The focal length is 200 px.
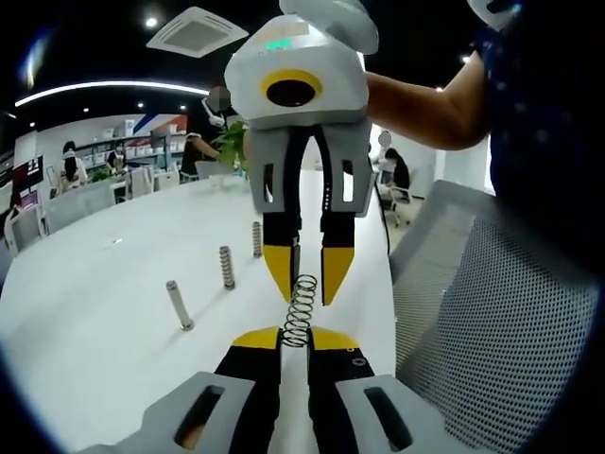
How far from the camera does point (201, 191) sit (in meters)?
0.884

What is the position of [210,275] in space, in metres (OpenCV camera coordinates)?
(-0.129, 0.060, 0.267)

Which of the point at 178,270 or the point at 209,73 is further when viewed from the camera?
the point at 209,73

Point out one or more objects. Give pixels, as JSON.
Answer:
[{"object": "spring", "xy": [301, 310]}]

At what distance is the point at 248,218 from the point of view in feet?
1.663

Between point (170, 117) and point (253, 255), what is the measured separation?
480.3 centimetres

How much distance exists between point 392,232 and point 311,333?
305.2 cm

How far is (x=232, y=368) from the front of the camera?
0.063m

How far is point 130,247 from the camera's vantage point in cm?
32.5

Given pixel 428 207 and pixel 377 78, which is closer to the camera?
pixel 377 78

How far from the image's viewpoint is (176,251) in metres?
0.328

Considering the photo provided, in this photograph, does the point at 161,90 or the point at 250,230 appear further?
the point at 161,90

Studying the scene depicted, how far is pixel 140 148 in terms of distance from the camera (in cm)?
286.4

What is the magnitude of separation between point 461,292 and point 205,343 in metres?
0.286

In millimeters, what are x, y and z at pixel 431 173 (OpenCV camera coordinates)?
(3235, -1492, 3937)

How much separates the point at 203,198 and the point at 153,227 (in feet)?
1.106

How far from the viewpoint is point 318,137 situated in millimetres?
125

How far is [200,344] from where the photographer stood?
0.155 metres
